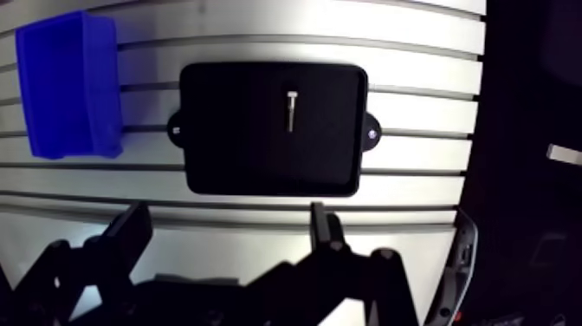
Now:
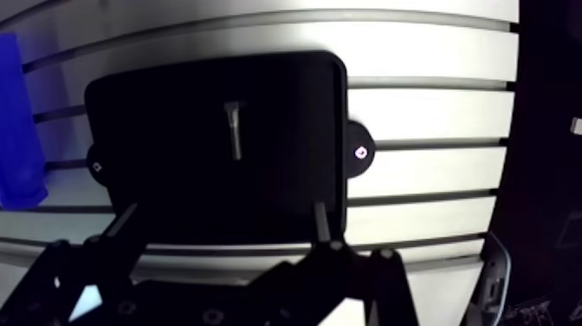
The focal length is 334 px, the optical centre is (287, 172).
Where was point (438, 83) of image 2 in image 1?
[426, 93]
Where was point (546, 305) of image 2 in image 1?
[520, 321]
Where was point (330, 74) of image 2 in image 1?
[356, 81]
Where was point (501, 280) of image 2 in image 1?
[470, 246]
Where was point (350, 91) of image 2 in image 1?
[369, 93]
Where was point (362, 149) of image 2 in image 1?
[373, 132]
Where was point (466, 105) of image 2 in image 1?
[444, 109]
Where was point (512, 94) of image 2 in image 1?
[476, 103]
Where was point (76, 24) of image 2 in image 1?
[175, 21]
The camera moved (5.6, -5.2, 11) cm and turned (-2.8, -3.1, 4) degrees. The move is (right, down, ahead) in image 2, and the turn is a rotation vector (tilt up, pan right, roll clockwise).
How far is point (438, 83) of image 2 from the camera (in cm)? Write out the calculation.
Match in image 1: (426, 93)
Lens distortion: too large to triangulate
Depth ≈ 23.5 cm
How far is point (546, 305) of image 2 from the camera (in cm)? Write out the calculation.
Match in image 1: (520, 321)
Lens distortion: too large to triangulate
Depth ≈ 157.9 cm
